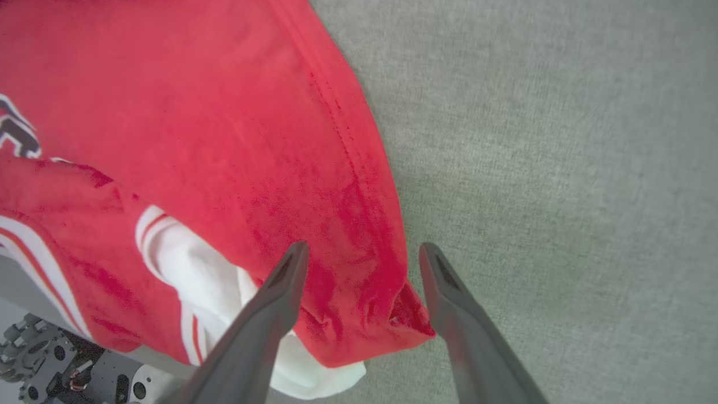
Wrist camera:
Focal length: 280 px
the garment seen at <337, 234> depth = 0.13 m
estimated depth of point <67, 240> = 0.15 m
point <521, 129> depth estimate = 0.12 m
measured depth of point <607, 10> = 0.12 m
